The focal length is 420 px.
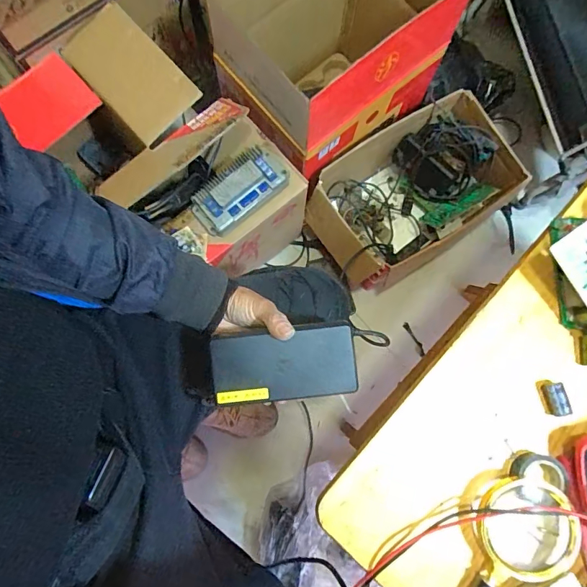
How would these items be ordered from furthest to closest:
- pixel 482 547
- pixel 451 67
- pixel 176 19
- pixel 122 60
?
pixel 451 67
pixel 176 19
pixel 122 60
pixel 482 547

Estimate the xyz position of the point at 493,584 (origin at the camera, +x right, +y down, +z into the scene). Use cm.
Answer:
(18.4, 26.8, 38.0)

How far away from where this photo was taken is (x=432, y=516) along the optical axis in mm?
405

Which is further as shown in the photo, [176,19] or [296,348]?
[176,19]

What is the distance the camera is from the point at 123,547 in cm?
46.2

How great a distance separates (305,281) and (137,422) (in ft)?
0.914

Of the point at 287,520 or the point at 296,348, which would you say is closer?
the point at 296,348

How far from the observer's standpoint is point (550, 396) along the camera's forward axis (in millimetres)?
426

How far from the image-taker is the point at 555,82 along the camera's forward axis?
0.828 metres

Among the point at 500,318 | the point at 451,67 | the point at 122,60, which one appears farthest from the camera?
the point at 451,67

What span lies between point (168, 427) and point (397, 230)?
72.9 centimetres

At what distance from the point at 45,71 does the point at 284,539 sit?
1.011 m

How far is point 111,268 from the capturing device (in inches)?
16.67

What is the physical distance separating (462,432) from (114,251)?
40.6cm

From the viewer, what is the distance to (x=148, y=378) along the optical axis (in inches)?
20.36

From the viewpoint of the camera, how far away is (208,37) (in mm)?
972

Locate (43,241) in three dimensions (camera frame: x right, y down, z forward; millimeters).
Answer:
(-230, -47, 378)

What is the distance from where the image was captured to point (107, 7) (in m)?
0.787

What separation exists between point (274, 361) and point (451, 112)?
0.768 meters

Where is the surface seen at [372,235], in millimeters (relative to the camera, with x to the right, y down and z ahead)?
(180, -132, 965)

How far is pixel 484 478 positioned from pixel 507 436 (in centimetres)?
4.9

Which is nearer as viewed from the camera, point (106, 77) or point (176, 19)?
point (106, 77)

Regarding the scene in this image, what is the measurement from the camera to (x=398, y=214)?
102.0 cm
